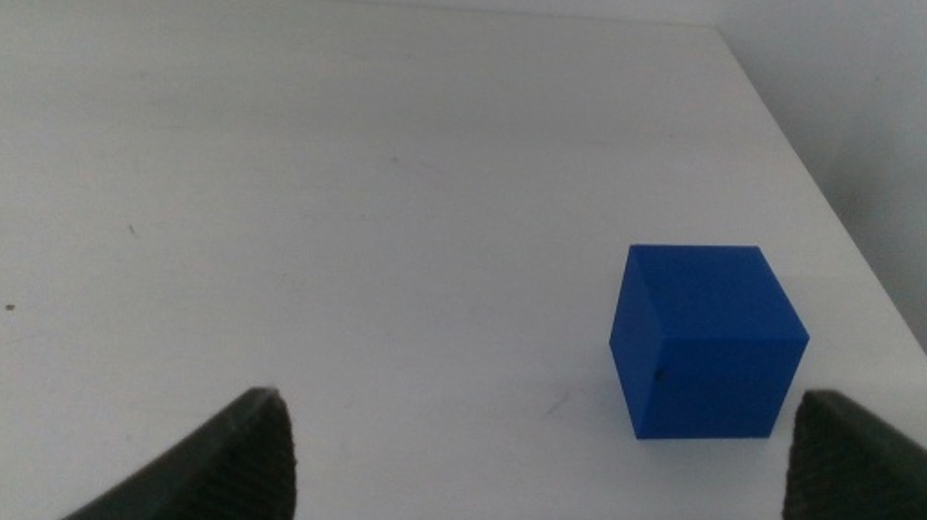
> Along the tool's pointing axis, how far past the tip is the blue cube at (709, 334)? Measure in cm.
I'd say 14.1 cm.
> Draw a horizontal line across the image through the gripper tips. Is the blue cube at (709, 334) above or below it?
The blue cube at (709, 334) appears above the gripper tips in the image.
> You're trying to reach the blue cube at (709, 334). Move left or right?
Should be right.
